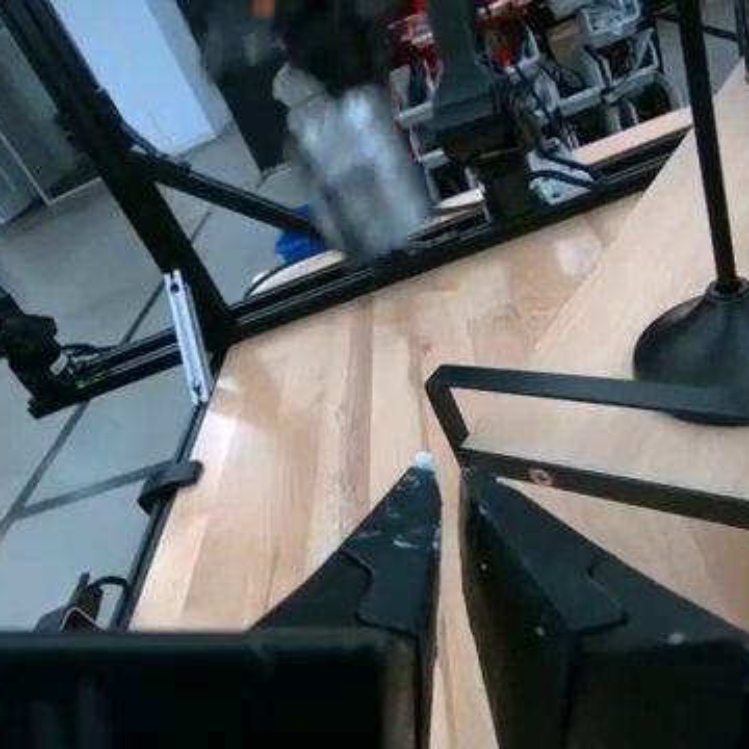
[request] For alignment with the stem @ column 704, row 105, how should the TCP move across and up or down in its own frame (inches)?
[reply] right: 3.2 inches and up: 2.4 inches
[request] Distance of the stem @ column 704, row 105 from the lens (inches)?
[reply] 7.4 inches
